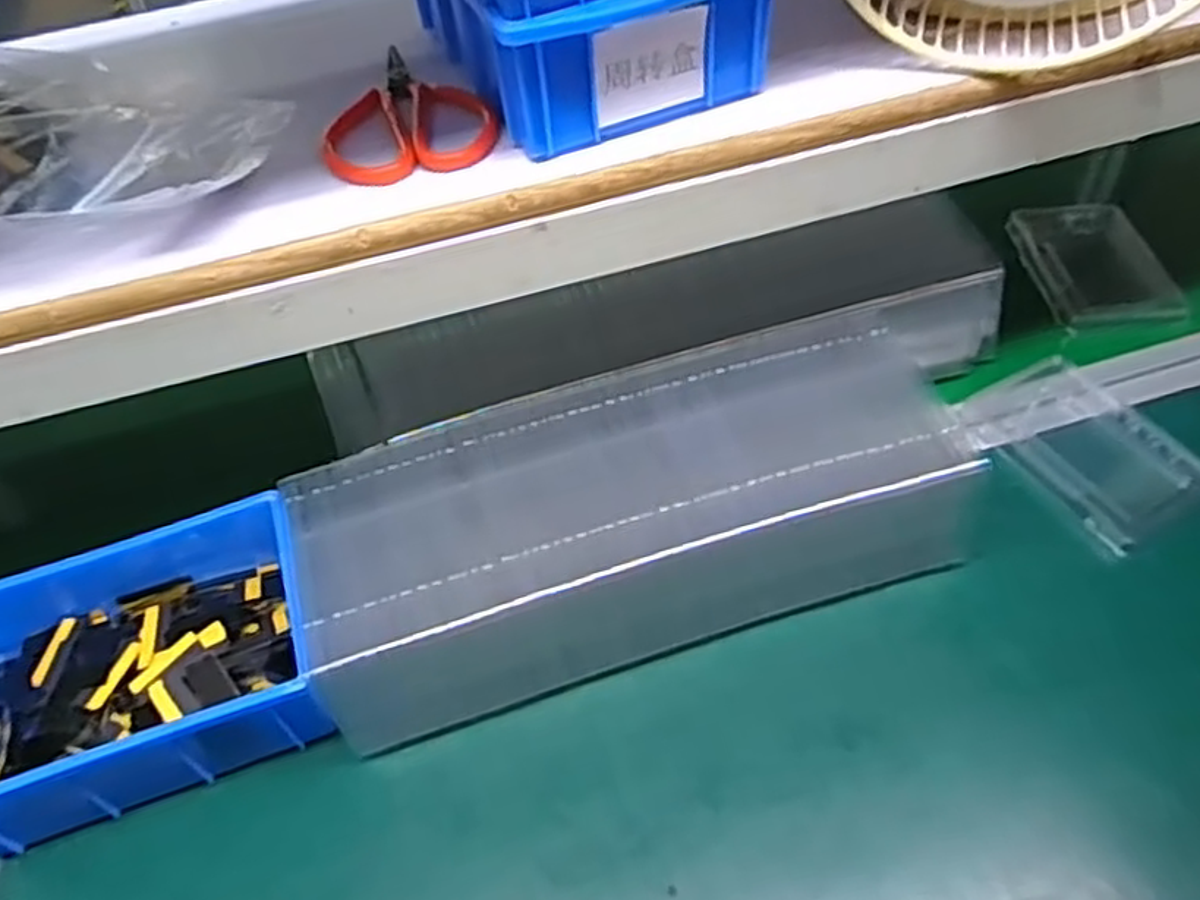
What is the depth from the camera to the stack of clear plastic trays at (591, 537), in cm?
49.7
